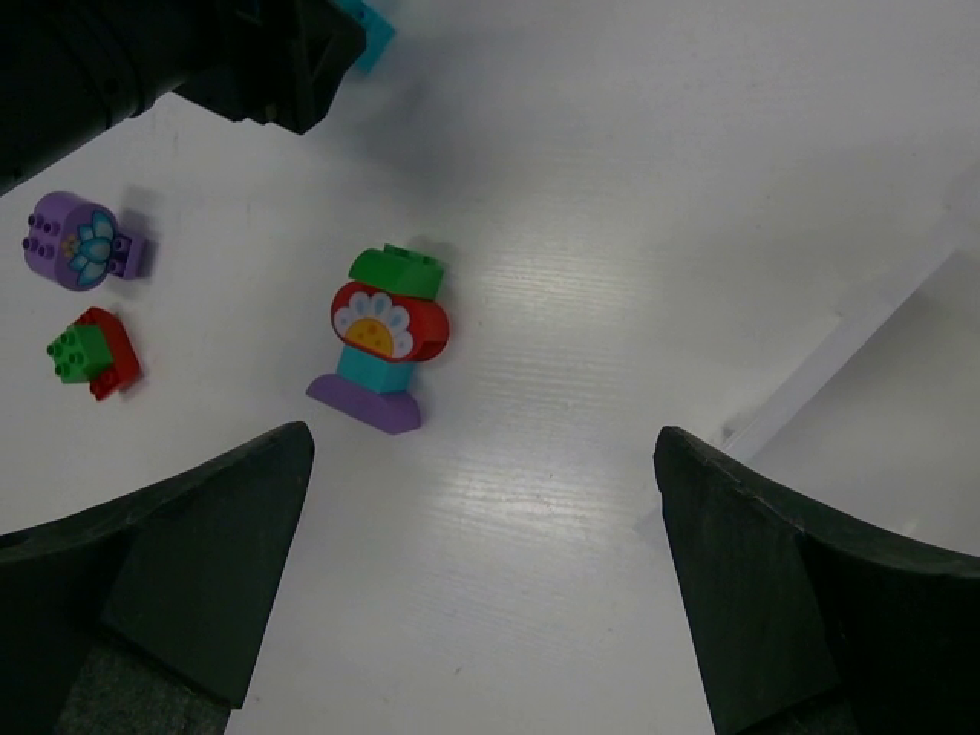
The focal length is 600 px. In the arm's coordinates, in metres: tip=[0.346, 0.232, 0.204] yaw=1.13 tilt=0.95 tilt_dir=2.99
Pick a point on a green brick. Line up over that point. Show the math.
Green brick: at (80, 352)
Where the gripper would land: (625, 404)
Gap right in the picture ≈ -0.368 m
Gap up in the picture ≈ 0.030 m
Picture right, in the arm's axes = (cos(yaw), sin(yaw)) = (cos(1.13), sin(1.13)) = (0.427, 0.904)
Picture up, in the arm's axes = (-sin(yaw), cos(yaw)) = (-0.904, 0.427)
Move = gap right * picture right + gap up * picture up = -0.368 * (0.427, 0.904) + 0.030 * (-0.904, 0.427) = (-0.184, -0.320) m
Goal = tip + move = (0.346, 0.232) + (-0.184, -0.320) = (0.162, -0.088) m
Length of the move = sqrt((-0.184)^2 + (-0.320)^2) = 0.369 m
Already lined up (within 0.02 m)? 0.369 >= 0.02, so no
